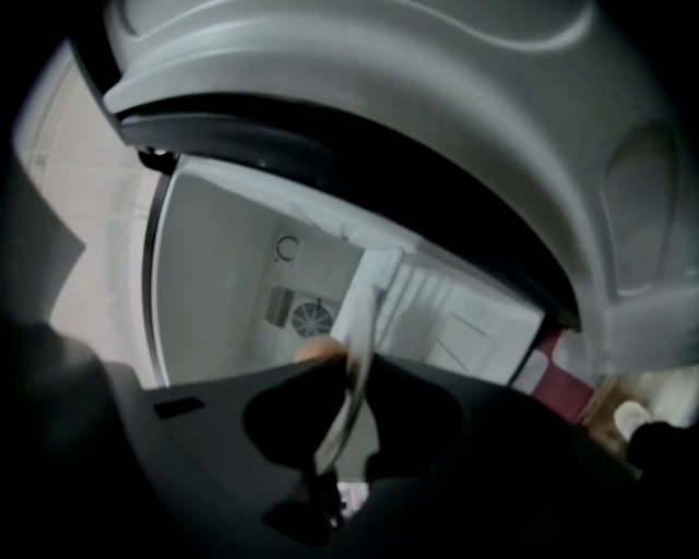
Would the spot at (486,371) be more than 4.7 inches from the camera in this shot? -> Yes
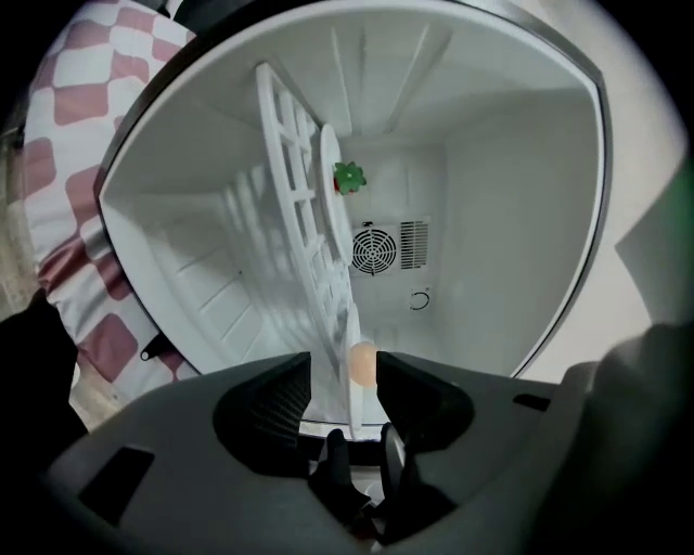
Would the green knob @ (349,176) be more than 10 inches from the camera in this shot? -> No
